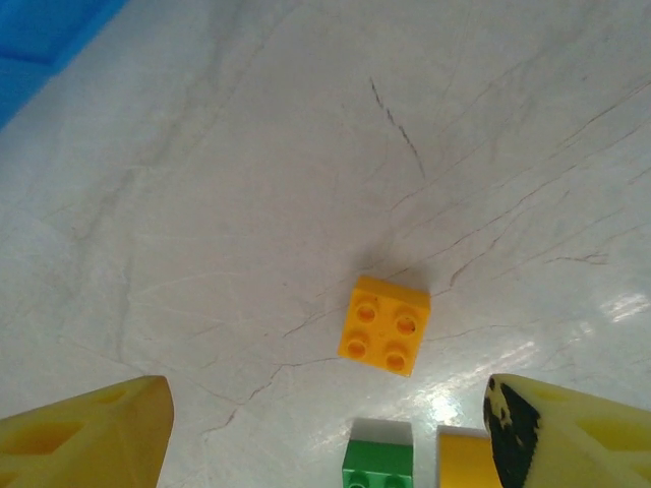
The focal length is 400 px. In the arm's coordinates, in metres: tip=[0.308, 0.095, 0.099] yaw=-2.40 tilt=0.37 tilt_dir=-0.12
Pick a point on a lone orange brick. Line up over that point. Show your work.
Lone orange brick: pixel (383, 324)
Where the gripper would land: (368, 301)
Gap right in the image ≈ 0.006 m
Gap up in the image ≈ -0.010 m
Image right, in the arm's axes = (cos(yaw), sin(yaw)) = (cos(-2.40), sin(-2.40)) = (-0.737, -0.675)
Image up, in the arm's axes = (-sin(yaw), cos(yaw)) = (0.675, -0.737)
Move = gap right * image right + gap up * image up = 0.006 * (-0.737, -0.675) + (-0.010) * (0.675, -0.737) = (-0.011, 0.003) m
New position = tip + move = (0.308, 0.095) + (-0.011, 0.003) = (0.297, 0.098) m
Length of the move = sqrt((-0.011)^2 + 0.003^2) = 0.011 m
Lined up to begin with (within 0.02 m)? 0.011 < 0.02, so yes
